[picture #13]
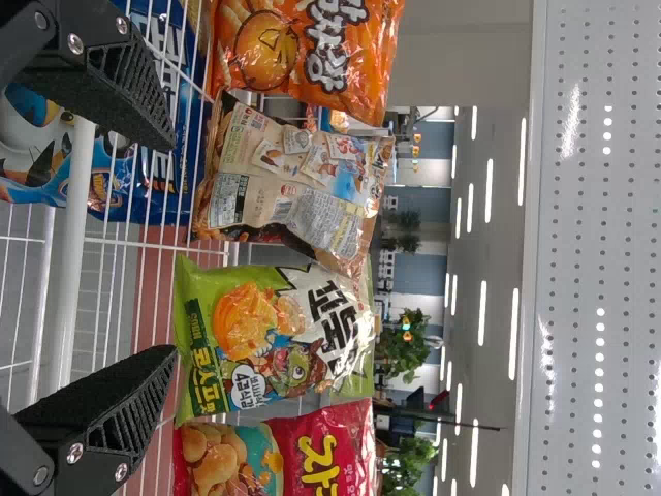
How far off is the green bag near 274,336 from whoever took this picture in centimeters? around 40.8cm
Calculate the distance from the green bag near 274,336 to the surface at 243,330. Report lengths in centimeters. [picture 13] around 3.3cm
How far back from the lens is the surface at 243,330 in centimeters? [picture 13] around 39.3cm
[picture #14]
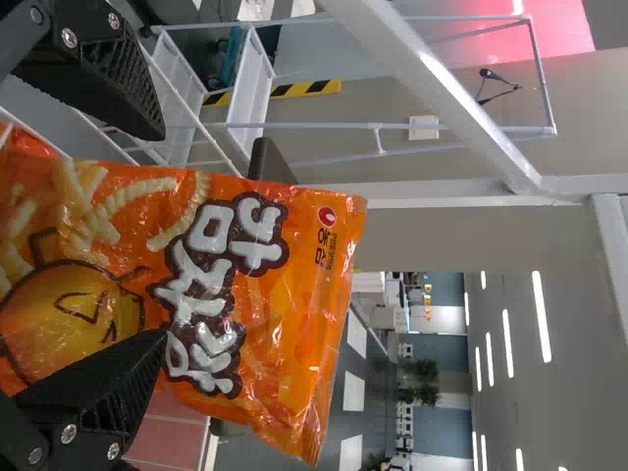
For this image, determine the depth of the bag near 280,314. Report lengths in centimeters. around 21.1cm
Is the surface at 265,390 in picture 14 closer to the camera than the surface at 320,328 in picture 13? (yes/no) yes
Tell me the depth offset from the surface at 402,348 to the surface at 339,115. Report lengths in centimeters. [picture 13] around -642.5cm
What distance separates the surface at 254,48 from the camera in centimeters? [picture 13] around 41.9cm
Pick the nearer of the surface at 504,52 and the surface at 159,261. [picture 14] the surface at 159,261
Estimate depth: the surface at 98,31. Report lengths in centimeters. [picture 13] around 10.9cm
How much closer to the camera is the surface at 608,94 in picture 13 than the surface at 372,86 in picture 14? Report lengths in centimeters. 124.8cm
